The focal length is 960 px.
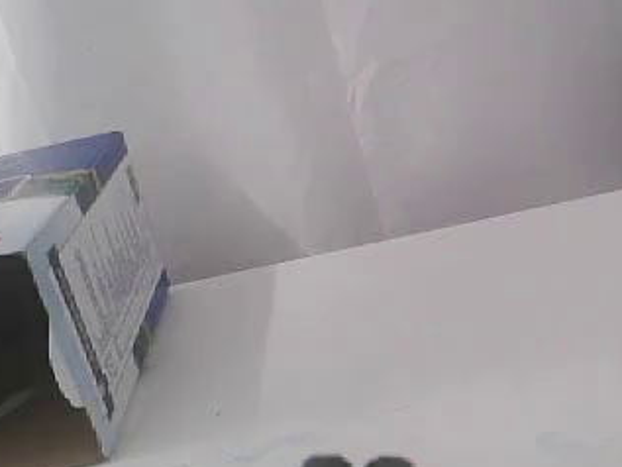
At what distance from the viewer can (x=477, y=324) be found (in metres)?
0.614

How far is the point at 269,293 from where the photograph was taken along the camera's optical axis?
0.721m

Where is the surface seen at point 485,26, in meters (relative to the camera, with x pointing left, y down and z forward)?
(-0.135, -0.159, 0.748)

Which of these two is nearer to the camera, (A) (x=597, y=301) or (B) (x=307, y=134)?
(A) (x=597, y=301)

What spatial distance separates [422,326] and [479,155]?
0.214 meters

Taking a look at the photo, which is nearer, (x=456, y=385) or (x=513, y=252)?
(x=456, y=385)

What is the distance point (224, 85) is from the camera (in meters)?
0.769

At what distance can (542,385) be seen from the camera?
1.750 ft

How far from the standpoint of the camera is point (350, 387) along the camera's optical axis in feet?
1.874

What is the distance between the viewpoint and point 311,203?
0.805 meters

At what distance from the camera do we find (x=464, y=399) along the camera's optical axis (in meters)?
0.536

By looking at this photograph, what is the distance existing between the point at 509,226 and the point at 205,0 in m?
0.289

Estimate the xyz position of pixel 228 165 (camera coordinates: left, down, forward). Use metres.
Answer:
(0.067, -0.055, 0.795)

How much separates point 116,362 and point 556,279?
294 mm

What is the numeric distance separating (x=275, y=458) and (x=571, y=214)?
1.131 feet

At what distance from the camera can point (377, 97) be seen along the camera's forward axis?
2.527 feet

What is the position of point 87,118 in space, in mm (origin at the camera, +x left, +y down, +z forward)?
(178, -91, 783)

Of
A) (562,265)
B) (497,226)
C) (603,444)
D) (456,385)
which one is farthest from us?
(497,226)

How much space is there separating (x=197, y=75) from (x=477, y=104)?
223 mm

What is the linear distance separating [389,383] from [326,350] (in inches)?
2.58

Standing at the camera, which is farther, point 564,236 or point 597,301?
point 564,236

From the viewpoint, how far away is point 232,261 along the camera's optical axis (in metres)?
0.825

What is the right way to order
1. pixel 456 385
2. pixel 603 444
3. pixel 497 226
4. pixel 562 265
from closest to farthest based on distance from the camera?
pixel 603 444 < pixel 456 385 < pixel 562 265 < pixel 497 226
